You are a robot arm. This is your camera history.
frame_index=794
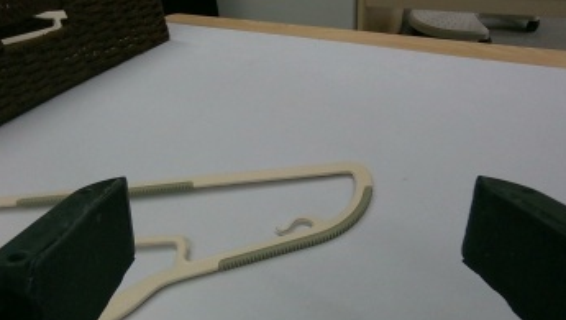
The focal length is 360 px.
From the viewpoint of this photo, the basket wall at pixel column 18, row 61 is 15.3 in away.
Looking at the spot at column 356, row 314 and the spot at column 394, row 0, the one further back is the spot at column 394, row 0.
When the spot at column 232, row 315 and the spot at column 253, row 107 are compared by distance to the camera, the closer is the spot at column 232, row 315.
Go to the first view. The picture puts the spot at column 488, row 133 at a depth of 11.7 in.
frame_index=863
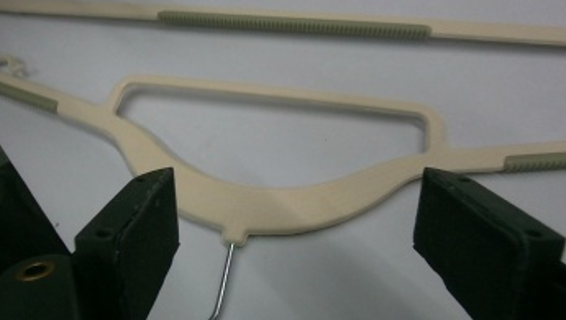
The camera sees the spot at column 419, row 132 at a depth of 6.4 in.
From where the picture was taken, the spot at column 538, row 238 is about 2.6 in away.
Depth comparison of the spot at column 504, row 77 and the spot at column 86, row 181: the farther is the spot at column 504, row 77.
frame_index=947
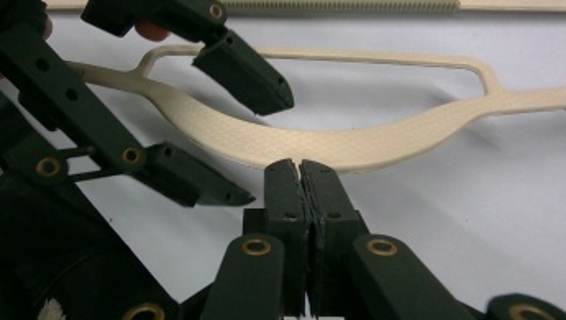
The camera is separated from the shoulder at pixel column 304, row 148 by 4.3 in.
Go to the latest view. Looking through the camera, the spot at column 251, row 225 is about 3.2 in away.
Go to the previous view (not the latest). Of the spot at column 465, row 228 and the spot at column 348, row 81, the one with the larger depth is the spot at column 348, row 81.
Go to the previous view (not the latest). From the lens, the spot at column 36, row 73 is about 7.5 in away.
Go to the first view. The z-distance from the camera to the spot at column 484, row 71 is 14.8 in.
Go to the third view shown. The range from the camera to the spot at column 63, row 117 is 3.9 in.
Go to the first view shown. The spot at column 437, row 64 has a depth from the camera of 15.7 in.
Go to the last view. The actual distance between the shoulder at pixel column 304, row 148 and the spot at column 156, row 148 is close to 1.9 in.
